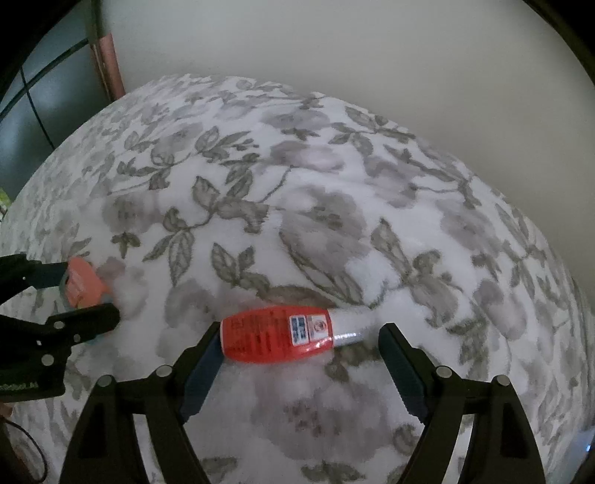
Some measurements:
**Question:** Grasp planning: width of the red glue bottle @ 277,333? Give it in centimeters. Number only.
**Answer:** 2.5

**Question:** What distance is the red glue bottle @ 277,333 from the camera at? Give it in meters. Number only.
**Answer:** 0.099

